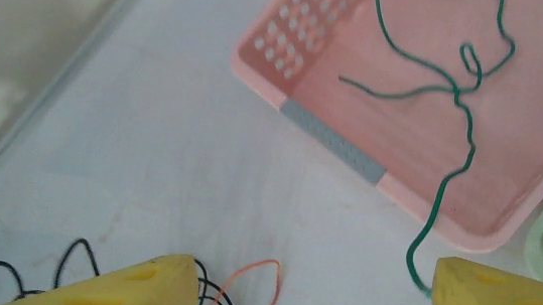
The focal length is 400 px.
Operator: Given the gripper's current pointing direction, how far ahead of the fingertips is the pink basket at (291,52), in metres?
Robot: 0.244 metres.
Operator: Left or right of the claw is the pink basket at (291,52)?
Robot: Looks like left.
